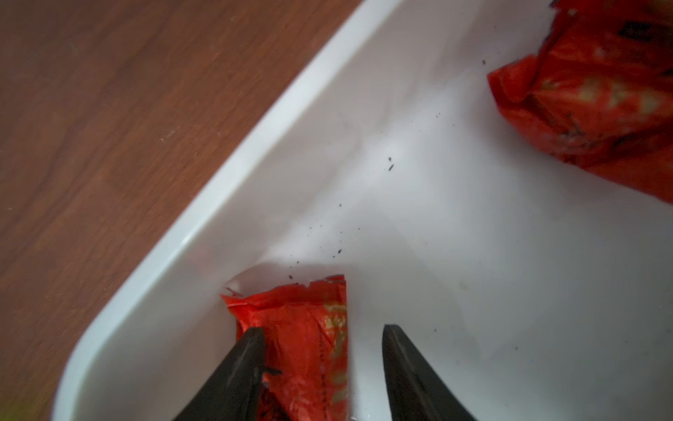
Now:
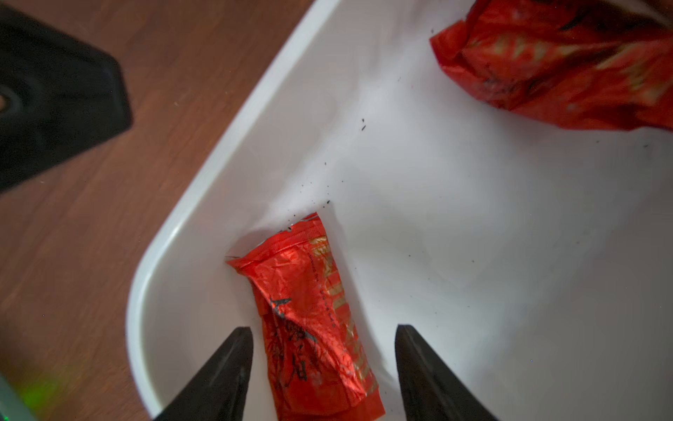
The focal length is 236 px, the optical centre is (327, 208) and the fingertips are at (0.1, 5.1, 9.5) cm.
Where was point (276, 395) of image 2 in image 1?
out of view
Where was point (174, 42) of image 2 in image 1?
[167, 73]
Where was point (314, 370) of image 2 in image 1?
out of view
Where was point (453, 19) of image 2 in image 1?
[517, 52]
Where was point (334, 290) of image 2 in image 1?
[339, 379]
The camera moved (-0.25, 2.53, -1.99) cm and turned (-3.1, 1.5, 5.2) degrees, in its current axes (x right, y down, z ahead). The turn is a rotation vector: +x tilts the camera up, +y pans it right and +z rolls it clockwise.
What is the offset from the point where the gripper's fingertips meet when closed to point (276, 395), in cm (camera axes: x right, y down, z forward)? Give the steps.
In image 1: out of view, so can't triangulate
Depth ≈ 12.0 cm
Right of the camera ≈ -2.6 cm
Down from the camera ≈ 8.9 cm
From the fingertips = (right, down, depth) − fingertips = (-2.6, 8.9, 12.0) − (0.1, 5.1, 9.5) = (-2.7, 3.8, 2.5) cm
Is that point where the fingertips would close? no
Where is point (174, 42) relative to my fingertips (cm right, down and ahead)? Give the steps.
In image 1: (167, 73)
Lens distortion: small
Without the rotation = (167, 73) rotated by (3.1, -1.5, -5.2) degrees = (140, 69)
Disparity in x = 140 − 174 = -34 px
Pixels from centre = 140 − 327 = -187 px
Depth = (focal length × move right − pixels from centre × move ahead) ÷ disparity = (236 × (-0.25) − (-187) × (-1.99)) ÷ (-34) = (-59 − 372.13) ÷ (-34) = -431.13 ÷ (-34) = 12.7 cm
Right of the camera ≈ -8.2 cm
Down from the camera ≈ -8.3 cm
From the fingertips = (right, down, depth) − fingertips = (-8.2, -8.3, 12.7) − (0.1, 5.1, 9.5) = (-8.3, -13.4, 3.2) cm
Is that point where the fingertips would close? no
